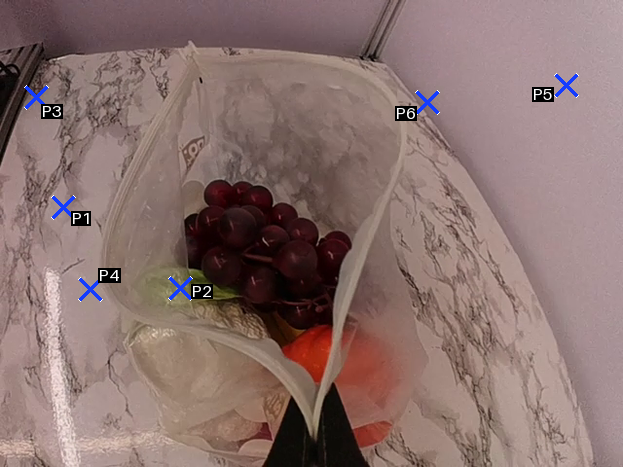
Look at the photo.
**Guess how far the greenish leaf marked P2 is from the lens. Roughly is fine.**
I'd estimate 157 millimetres.

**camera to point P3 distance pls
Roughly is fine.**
I'd estimate 366 millimetres.

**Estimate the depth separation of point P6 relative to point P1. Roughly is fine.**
The gap is 315 millimetres.

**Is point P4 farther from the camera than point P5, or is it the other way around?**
The farther one is point P5.

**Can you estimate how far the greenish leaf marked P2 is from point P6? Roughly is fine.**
About 621 millimetres, straight-line.

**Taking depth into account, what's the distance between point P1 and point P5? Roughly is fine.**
My estimate is 666 millimetres.

